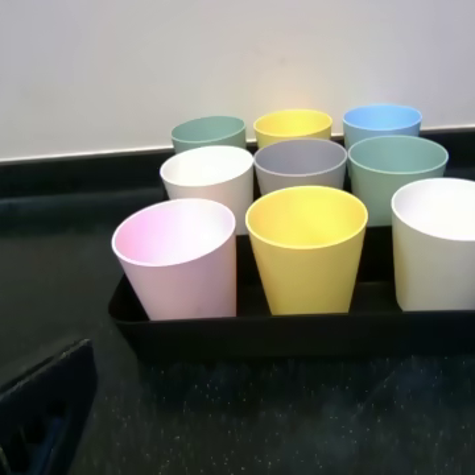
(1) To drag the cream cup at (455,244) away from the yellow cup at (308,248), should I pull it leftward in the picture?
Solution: No.
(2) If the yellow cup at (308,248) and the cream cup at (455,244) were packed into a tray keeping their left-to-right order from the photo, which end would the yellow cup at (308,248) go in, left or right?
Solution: Left.
